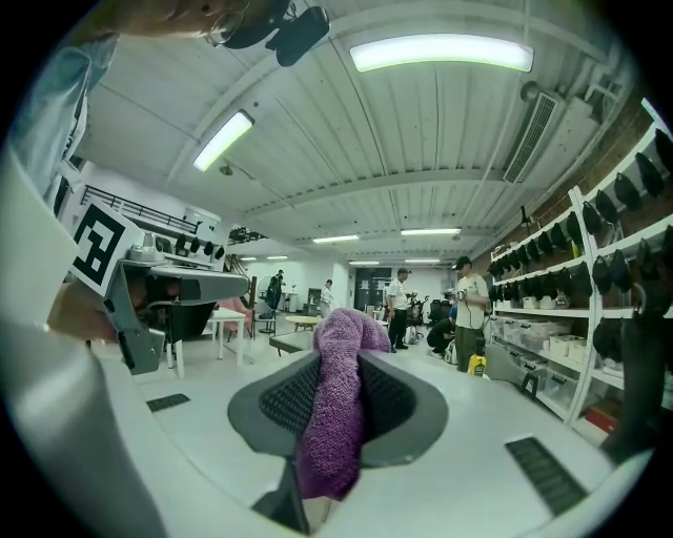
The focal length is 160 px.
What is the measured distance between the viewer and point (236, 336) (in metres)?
3.04

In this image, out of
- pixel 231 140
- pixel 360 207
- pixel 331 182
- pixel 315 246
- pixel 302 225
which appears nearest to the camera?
pixel 231 140

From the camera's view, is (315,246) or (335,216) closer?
(335,216)

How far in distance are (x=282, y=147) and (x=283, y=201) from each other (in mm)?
1265

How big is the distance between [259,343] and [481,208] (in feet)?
17.77

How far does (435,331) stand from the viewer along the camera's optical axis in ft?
9.64

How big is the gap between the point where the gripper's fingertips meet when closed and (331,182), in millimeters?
2896

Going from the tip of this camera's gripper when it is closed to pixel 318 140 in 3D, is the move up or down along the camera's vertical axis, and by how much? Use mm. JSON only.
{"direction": "up", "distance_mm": 1746}

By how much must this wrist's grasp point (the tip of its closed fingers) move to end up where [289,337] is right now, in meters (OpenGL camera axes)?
(-0.504, -0.611, -1.394)

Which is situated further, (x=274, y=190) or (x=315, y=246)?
(x=315, y=246)

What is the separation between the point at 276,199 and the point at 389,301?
3306 millimetres

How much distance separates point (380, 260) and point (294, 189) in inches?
142.12

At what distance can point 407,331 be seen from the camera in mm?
3851

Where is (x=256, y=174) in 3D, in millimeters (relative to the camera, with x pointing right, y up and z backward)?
(-1454, 1687, -2303)

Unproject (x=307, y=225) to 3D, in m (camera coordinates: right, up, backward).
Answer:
(-0.919, 1.325, -4.320)

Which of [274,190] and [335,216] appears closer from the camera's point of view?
[274,190]

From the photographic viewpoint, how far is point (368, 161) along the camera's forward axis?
6.508 ft

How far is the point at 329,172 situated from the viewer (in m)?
2.29

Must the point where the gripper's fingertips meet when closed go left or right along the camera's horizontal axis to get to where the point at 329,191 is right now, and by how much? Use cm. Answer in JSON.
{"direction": "left", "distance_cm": 17.7}

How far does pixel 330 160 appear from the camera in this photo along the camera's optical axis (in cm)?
202.2

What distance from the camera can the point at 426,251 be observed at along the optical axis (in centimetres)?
493.0

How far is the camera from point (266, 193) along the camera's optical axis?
2.89 meters

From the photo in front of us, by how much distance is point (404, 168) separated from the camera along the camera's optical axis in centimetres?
201.3

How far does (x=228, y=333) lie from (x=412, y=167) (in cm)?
478.8

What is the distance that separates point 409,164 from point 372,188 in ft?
2.15

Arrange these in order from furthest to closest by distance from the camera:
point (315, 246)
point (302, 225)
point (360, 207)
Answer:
point (315, 246)
point (302, 225)
point (360, 207)

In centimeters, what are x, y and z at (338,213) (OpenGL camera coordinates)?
(-5.0, 138.2, -361.0)
